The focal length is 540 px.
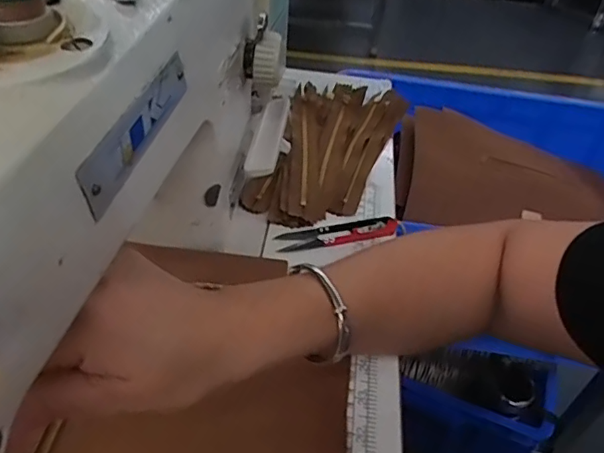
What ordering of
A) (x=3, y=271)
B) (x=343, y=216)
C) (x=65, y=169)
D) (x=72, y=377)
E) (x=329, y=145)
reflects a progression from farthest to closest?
(x=329, y=145)
(x=343, y=216)
(x=72, y=377)
(x=65, y=169)
(x=3, y=271)

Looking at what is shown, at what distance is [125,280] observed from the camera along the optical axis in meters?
0.253

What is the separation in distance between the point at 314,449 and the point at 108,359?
0.468ft

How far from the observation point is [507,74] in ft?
7.865

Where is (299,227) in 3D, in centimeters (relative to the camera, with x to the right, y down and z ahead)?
(-0.2, 0.1, 45.6)

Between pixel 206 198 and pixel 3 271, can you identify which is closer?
pixel 3 271

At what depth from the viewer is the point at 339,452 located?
0.319m

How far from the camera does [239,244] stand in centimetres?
43.8

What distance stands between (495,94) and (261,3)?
1.743ft

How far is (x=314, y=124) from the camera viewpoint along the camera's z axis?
552 millimetres

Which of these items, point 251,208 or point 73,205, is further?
point 251,208

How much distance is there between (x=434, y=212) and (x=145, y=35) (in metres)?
0.601

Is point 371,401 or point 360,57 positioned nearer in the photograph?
point 371,401

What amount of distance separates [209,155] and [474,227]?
0.181 metres

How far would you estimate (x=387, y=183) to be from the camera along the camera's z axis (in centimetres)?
50.3

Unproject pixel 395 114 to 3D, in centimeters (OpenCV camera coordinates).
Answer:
(10.1, -12.1, 58.0)

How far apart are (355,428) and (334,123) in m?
0.322

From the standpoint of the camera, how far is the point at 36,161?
0.168m

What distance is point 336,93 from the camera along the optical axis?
59.3cm

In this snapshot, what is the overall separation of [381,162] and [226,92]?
21.4 centimetres

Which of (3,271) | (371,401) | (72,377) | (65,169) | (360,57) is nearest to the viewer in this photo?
(3,271)

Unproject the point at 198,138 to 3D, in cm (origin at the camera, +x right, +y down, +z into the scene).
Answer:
(-6.6, -5.6, 34.2)

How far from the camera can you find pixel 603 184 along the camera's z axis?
2.576 feet
